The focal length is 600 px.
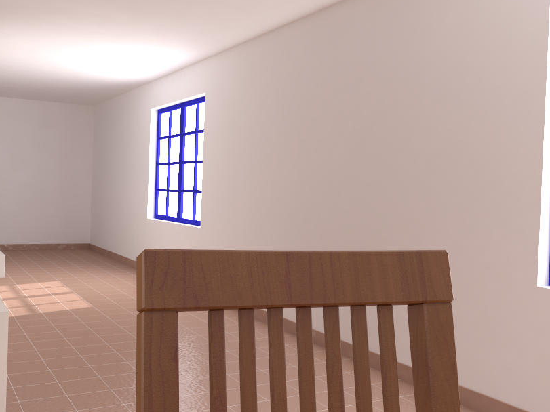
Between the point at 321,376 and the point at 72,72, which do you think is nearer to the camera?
the point at 321,376

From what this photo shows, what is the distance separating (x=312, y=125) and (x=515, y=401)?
7.87ft

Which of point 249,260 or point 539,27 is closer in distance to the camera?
point 249,260

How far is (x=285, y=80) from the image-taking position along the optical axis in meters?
4.95

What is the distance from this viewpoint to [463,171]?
11.0 ft

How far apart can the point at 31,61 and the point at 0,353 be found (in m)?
5.34

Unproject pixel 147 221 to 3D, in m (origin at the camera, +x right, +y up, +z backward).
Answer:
(-1.67, -0.20, -7.82)

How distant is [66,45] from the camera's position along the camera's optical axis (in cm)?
590

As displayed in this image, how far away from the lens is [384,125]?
3904 mm

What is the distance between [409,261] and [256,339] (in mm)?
4024

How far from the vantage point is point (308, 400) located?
59 cm

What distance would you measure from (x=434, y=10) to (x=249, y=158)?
234 cm

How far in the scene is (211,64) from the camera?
244 inches

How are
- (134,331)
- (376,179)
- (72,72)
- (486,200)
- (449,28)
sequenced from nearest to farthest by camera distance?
(486,200) < (449,28) < (376,179) < (134,331) < (72,72)

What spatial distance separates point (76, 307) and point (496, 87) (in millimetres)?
4028

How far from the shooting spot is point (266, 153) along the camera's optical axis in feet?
17.0

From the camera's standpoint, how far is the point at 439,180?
3491mm

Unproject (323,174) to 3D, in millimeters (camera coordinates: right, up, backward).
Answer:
(355, 234, -4468)

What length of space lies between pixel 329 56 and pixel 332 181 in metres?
0.92

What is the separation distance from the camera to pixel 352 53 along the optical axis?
420 cm

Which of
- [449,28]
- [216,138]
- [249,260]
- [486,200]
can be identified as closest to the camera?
[249,260]

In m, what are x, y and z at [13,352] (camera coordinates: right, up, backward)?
(-1.72, -0.96, -3.89)
